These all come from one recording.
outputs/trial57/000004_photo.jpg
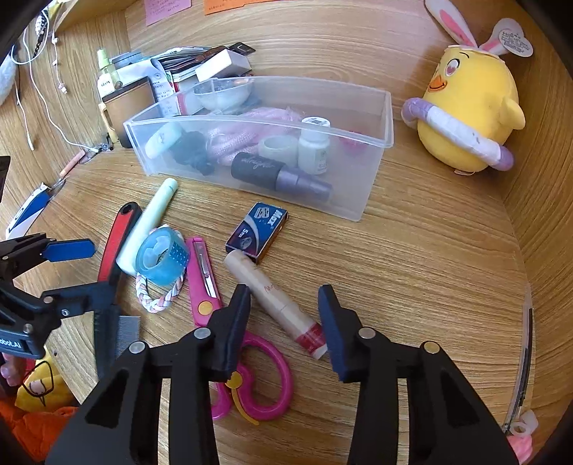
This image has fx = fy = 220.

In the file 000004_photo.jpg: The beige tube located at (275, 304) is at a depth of 11.8 centimetres.
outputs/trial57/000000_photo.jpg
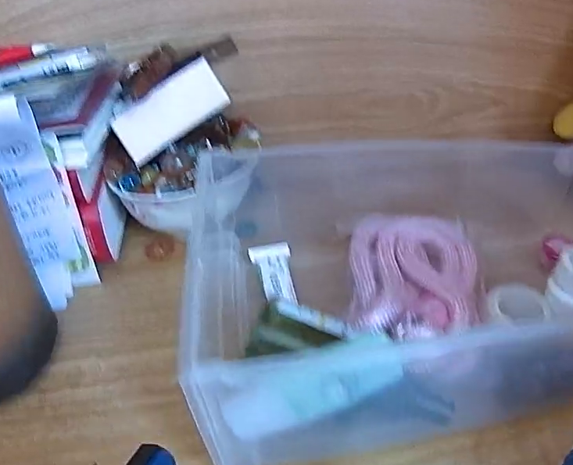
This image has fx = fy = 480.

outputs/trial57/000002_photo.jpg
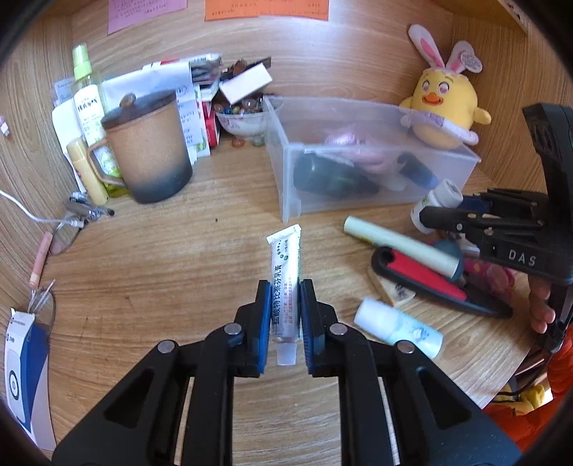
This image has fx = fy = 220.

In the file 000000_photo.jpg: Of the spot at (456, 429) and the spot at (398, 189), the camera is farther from the spot at (398, 189).
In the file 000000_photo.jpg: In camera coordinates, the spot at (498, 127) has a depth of 41.4 centimetres.
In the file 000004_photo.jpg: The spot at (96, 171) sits 27.5 centimetres from the camera.
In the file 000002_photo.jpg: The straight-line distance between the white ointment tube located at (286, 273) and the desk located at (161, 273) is 11.9 centimetres.
